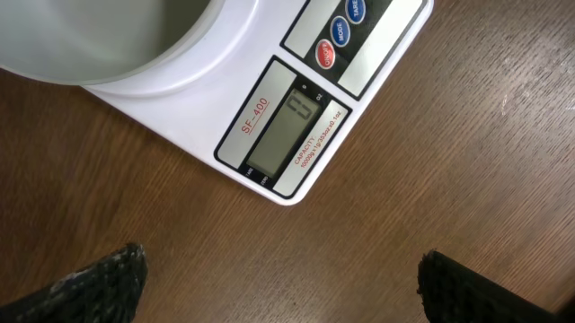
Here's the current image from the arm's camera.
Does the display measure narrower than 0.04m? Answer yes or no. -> yes
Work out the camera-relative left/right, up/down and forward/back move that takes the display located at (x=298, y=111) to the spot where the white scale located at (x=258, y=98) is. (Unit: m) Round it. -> 0.02m to the left, 0.01m up and 0.00m back
